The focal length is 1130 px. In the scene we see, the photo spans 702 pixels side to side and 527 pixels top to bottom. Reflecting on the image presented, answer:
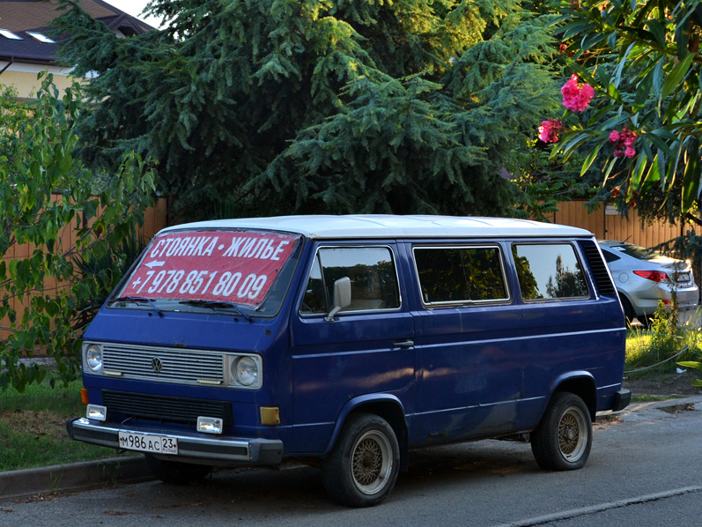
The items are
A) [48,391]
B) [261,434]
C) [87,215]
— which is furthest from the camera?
[48,391]

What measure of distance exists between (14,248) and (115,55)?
3.15 metres

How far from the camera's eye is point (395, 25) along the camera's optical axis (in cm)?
1704

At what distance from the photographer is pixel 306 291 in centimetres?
782

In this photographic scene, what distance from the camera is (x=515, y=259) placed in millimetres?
9355

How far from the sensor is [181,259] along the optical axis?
840 centimetres

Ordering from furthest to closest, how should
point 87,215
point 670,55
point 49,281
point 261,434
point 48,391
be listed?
1. point 49,281
2. point 48,391
3. point 87,215
4. point 261,434
5. point 670,55

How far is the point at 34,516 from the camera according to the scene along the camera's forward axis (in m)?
7.57

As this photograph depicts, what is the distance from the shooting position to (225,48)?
49.5ft

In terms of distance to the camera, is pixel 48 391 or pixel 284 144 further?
pixel 284 144

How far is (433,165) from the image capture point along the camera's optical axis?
1483cm

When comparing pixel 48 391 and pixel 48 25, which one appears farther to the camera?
pixel 48 25

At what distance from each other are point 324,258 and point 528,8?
23521mm

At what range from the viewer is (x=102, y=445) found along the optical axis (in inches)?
312

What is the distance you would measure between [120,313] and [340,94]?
808 cm

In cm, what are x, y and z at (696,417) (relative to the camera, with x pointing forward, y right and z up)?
(1299, 393, -175)

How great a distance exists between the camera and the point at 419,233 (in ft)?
28.4

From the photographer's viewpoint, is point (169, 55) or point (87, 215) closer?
point (87, 215)

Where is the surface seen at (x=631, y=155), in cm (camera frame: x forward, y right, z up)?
(457, 112, 43)

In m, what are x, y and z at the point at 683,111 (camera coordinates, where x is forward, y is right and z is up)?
(4.05, 1.18, 0.54)

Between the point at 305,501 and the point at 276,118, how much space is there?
8451 mm

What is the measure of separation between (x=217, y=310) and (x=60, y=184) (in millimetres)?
2852

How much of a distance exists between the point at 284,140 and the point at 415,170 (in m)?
2.16
